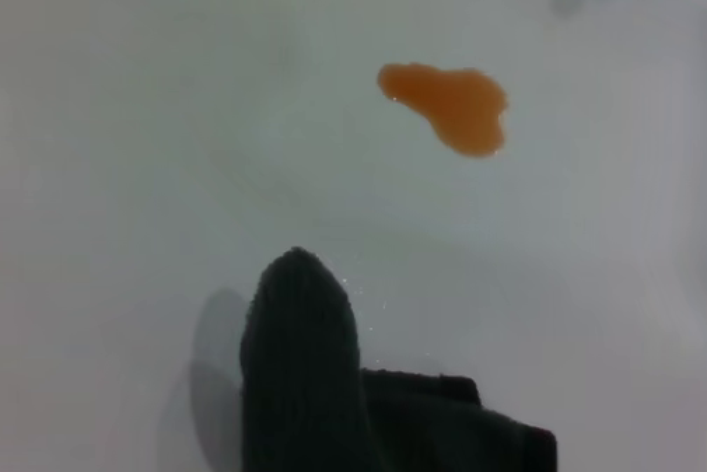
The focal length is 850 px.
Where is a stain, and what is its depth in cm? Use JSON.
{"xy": [462, 101], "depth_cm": 29.4}
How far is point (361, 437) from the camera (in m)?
0.186
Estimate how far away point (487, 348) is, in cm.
24.7
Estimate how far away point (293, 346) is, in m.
0.197
